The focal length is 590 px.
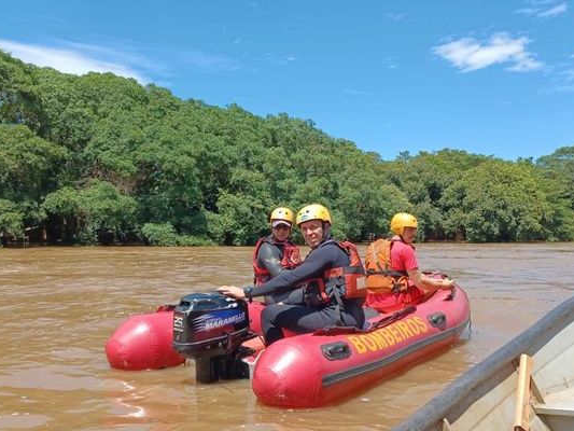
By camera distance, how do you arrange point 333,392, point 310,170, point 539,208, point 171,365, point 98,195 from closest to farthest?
point 333,392 → point 171,365 → point 98,195 → point 310,170 → point 539,208

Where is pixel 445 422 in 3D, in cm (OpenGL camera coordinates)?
(68, -89, -252)

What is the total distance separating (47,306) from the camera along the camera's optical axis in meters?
8.63

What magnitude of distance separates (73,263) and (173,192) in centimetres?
1153

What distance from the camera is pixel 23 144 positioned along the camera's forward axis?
23.1 meters

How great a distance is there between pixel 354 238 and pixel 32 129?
62.9ft

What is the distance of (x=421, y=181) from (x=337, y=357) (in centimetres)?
4143

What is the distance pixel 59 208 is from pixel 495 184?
3090 centimetres

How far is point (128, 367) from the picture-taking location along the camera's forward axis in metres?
5.13

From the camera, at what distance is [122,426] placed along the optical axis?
12.6 feet

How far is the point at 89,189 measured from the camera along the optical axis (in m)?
25.6

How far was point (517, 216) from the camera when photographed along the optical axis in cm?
4117

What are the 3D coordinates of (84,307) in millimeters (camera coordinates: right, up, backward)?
(-2970, -1350, -8622)

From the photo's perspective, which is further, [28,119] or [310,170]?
[310,170]

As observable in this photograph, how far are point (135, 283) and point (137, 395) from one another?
7383 mm

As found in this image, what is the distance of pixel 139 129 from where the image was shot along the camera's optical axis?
2797 cm

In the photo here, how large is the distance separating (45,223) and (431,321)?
967 inches

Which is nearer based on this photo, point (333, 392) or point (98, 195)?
point (333, 392)

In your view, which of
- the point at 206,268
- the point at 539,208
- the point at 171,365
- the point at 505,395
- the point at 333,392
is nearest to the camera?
the point at 505,395

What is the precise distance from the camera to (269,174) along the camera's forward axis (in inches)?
1212

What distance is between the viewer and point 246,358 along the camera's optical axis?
4.87 m

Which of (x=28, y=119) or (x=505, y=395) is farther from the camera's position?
(x=28, y=119)

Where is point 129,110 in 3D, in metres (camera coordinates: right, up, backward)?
(-8.15, 5.44, -30.46)
